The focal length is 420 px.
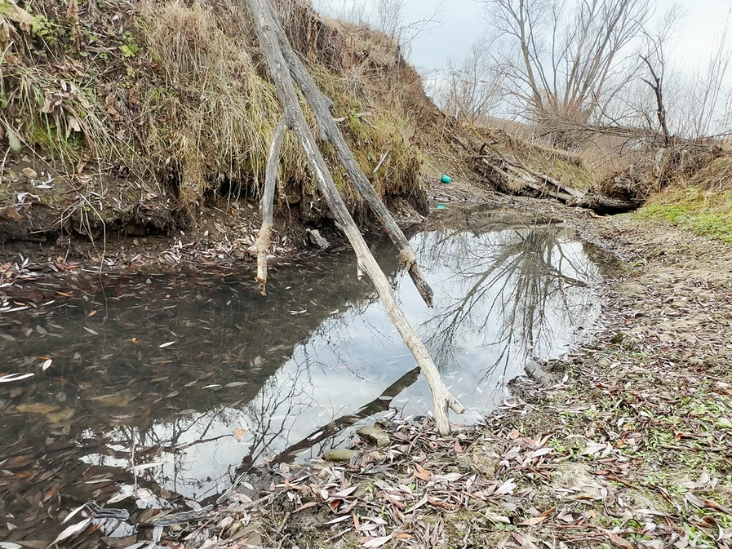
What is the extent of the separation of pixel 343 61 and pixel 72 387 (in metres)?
8.62

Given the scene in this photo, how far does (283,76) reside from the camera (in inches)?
161

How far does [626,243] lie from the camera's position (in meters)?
8.38

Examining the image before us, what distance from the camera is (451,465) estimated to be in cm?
229

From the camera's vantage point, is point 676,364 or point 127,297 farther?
point 127,297

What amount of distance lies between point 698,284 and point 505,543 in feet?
15.7

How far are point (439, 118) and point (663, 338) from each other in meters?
16.7

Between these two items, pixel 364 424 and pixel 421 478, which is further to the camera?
pixel 364 424

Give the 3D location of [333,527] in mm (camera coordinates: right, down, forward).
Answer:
(-140, 1132, 1908)

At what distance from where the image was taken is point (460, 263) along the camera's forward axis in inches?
298

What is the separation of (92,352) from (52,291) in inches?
51.8

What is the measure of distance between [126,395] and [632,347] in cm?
398

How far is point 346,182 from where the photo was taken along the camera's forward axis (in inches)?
292

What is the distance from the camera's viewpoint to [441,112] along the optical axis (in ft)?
60.9

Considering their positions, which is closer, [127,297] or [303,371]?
[303,371]

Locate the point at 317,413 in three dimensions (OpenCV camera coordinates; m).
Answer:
(-0.34, 1.00, 3.07)

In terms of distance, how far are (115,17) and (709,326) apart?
7949 millimetres

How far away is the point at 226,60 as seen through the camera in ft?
21.7

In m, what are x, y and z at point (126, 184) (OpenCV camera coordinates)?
(-2.90, -1.09, 5.38)

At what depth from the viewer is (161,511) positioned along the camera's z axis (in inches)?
84.7

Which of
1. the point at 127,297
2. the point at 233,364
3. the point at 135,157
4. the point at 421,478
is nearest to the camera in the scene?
the point at 421,478

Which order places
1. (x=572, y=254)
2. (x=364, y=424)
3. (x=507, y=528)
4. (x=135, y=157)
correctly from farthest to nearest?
(x=572, y=254), (x=135, y=157), (x=364, y=424), (x=507, y=528)

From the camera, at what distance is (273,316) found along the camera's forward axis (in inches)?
179
